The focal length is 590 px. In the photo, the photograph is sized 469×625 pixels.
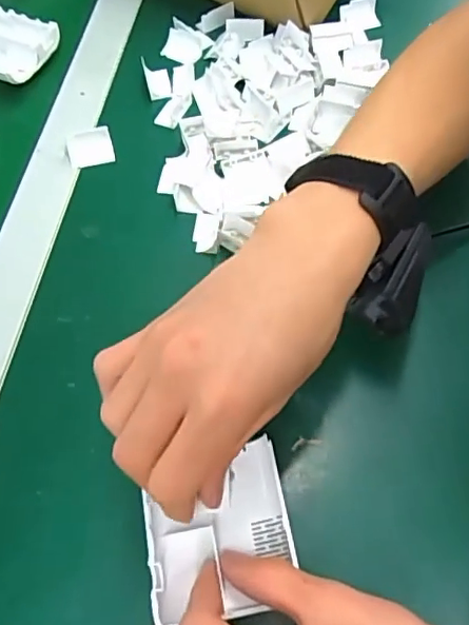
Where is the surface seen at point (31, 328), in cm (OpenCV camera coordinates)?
(-13.0, 0.9, 37.8)

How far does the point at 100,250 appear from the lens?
406mm

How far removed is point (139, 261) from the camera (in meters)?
0.402

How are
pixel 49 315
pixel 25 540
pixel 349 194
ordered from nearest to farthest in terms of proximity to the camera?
pixel 349 194 → pixel 25 540 → pixel 49 315

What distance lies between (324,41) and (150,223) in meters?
0.206

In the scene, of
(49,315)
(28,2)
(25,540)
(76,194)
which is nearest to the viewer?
(25,540)

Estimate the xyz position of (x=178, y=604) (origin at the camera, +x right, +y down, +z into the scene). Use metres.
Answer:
(-0.027, 0.139, 0.291)

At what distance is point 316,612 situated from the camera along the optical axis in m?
0.251

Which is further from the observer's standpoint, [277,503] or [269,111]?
[269,111]

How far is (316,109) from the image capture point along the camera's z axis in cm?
43.9

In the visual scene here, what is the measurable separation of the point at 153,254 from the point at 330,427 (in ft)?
0.537

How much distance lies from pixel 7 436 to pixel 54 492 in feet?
0.144

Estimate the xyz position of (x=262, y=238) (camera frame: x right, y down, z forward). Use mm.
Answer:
(13, -36, 281)

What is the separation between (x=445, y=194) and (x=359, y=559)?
22.9 cm

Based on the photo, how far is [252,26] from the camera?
0.486m

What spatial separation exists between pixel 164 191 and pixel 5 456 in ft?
0.670

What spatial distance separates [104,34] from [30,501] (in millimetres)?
374

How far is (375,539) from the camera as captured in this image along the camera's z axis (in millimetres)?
337

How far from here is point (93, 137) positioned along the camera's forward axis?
433 mm

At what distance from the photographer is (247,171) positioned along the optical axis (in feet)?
1.369

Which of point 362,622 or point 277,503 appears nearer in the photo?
point 362,622

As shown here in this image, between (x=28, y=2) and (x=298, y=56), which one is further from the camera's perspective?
(x=28, y=2)

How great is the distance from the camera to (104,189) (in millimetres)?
428
